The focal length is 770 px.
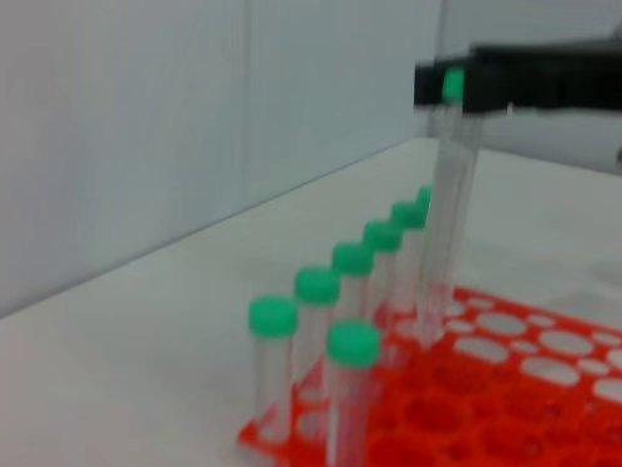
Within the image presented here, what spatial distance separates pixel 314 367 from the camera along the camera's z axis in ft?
1.175

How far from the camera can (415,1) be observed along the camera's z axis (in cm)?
87.7

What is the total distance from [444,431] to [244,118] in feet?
1.294

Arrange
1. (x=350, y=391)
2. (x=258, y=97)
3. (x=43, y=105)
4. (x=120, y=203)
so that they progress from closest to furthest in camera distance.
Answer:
(x=350, y=391) → (x=43, y=105) → (x=120, y=203) → (x=258, y=97)

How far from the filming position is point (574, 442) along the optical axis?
0.357 meters

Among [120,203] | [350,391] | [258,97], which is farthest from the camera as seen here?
[258,97]

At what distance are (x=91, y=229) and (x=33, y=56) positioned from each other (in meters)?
0.139

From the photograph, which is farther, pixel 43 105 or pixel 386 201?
pixel 386 201

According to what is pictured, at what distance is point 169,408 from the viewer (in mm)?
440

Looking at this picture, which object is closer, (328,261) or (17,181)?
(17,181)

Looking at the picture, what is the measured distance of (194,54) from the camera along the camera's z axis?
0.607 meters

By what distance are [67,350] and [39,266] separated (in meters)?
0.082

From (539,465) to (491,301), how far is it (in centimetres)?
15.4

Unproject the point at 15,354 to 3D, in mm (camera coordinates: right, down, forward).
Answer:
(-185, 76, 481)

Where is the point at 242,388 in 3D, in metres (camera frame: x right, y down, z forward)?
(-0.041, 0.093, 0.464)

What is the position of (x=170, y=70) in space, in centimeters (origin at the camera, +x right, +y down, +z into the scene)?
(-10.8, -12.7, 59.1)

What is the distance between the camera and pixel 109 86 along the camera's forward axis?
0.545m

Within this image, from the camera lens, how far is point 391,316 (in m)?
0.427

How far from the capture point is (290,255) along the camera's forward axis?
25.17 inches

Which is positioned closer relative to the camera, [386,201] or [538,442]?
[538,442]

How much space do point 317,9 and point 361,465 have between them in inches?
20.00

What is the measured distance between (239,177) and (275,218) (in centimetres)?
5.1

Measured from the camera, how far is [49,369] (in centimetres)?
46.7
